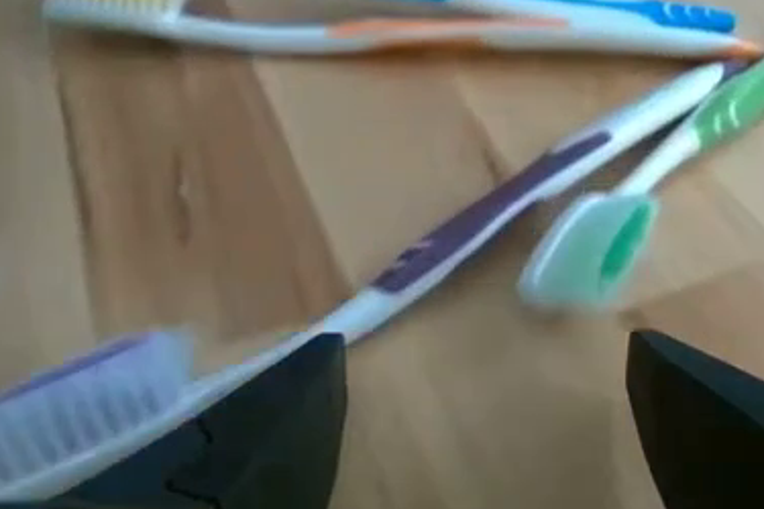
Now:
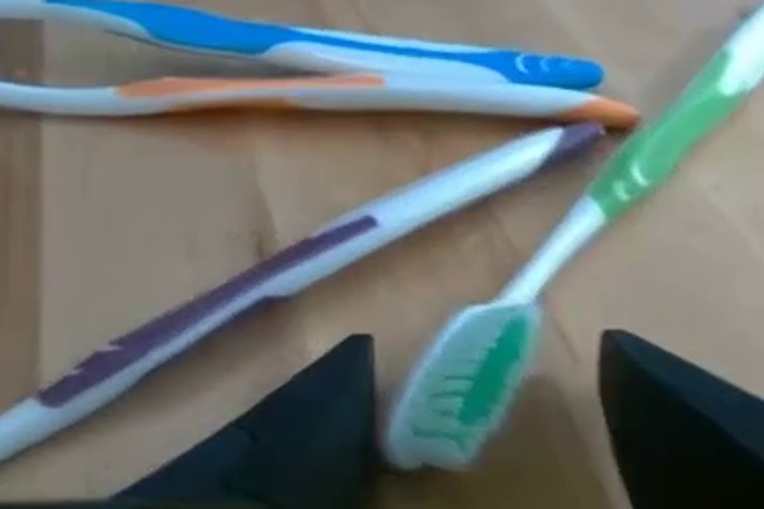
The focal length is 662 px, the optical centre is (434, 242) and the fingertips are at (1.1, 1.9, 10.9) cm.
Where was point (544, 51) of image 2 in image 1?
[680, 0]
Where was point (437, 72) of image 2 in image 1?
[599, 17]
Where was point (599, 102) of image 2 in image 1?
[742, 45]
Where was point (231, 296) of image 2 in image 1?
[510, 199]
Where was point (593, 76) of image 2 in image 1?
[729, 22]
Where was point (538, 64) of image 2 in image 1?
[683, 11]
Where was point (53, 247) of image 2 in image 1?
[309, 165]
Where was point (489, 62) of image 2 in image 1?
[641, 9]
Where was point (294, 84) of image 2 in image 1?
[486, 26]
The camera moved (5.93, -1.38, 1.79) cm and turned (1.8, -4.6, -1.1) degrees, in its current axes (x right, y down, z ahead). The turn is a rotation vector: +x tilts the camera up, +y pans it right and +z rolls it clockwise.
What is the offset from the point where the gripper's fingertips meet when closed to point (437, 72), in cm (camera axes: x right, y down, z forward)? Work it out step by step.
Match in image 1: (599, 17)
Lens distortion: small
Without the rotation = (599, 17) rotated by (-1.8, 4.6, 1.1) degrees = (659, 39)
Disparity in x = 659 - 437 = 222 px
Pixels from centre = 659 - 434 = 225 px
Depth = (focal length · move right - pixels from centre · move ahead) / disparity = (662 · 5.93 - 225 · 1.79) / 222 = (3925.66 - 402.75) / 222 = 3522.91 / 222 = 15.9 cm
Right of the camera = (x - centre x) · depth / focal length = (437 - 434) · 15.9 / 662 = 0.1 cm
Down from the camera = (y - centre y) · depth / focal length = (72 - 242) · 15.9 / 662 = -4.1 cm
Offset = (right, down, depth) - fingertips = (0.1, -4.1, 15.9) - (1.1, 1.9, 10.9) = (-1.0, -6.0, 5.0) cm
If I closed now, would that point be between the fingertips? no
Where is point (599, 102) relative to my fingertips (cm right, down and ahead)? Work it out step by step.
Match in image 1: (742, 45)
Lens distortion: small
Without the rotation = (742, 45) rotated by (-1.8, 4.6, 1.1) degrees = (810, 66)
Disparity in x = 810 - 599 = 211 px
Pixels from centre = 810 - 434 = 376 px
Depth = (focal length · move right - pixels from centre · move ahead) / disparity = (662 · 5.93 - 376 · 1.79) / 211 = (3925.66 - 673.04) / 211 = 3252.62 / 211 = 15.4 cm
Right of the camera = (x - centre x) · depth / focal length = (599 - 434) · 15.4 / 662 = 3.8 cm
Down from the camera = (y - centre y) · depth / focal length = (102 - 242) · 15.4 / 662 = -3.3 cm
Offset = (right, down, depth) - fingertips = (3.8, -3.3, 15.4) - (1.1, 1.9, 10.9) = (2.7, -5.2, 4.5) cm
If I closed now, would that point be between the fingertips? no
